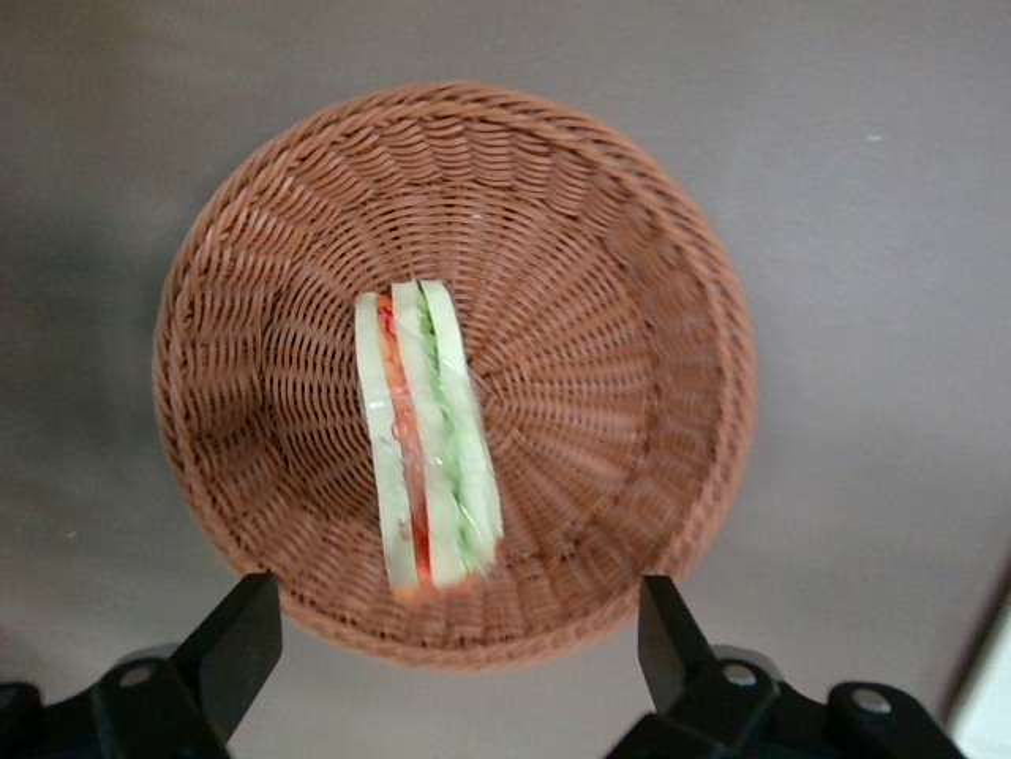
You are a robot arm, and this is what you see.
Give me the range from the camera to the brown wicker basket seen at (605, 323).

0.327 meters

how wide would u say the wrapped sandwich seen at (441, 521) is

0.048 meters

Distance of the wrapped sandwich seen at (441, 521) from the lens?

0.249 meters

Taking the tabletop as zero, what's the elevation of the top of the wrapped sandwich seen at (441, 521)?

0.123 meters

